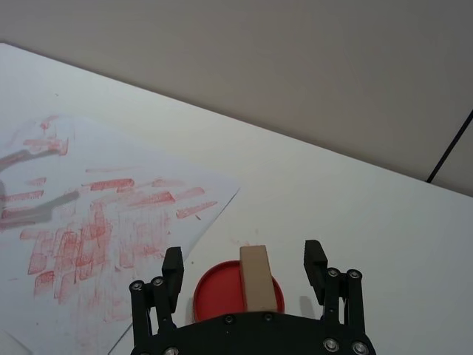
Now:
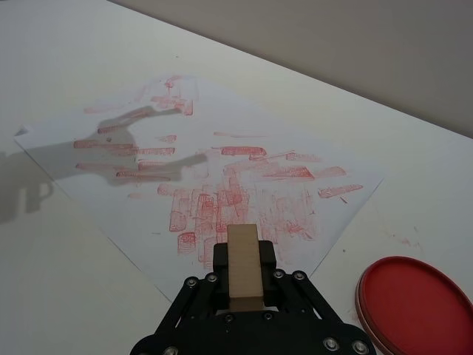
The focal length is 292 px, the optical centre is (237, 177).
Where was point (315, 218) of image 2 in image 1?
[170, 238]
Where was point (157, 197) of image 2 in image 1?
[19, 243]
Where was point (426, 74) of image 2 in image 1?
[276, 95]
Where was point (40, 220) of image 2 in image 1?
out of view
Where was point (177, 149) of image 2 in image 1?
[45, 191]
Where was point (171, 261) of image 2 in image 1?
[26, 303]
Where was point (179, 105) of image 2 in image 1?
[54, 146]
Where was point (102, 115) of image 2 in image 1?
out of view
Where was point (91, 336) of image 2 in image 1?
out of view
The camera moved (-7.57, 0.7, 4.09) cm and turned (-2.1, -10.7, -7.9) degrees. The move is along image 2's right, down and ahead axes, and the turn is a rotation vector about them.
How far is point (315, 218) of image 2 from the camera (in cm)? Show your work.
Match in image 1: (170, 238)
Lens distortion: small
With the camera's turn undone = (170, 238) rotated by (2.1, 10.7, 7.9) degrees = (219, 220)
Shift in x = 219 − 315 = -96 px
Pixels from centre = 219 − 237 = -18 px
Depth = (focal length × move right − pixels from centre × move ahead) / shift = (292 × (-7.57) − (-18) × 4.09) / (-96) = (-2210.44 − (-73.62)) / (-96) = -2136.82 / (-96) = 22.3 cm
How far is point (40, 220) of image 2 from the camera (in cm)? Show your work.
Match in image 1: out of view, so can't triangulate
Depth ≈ 20.9 cm
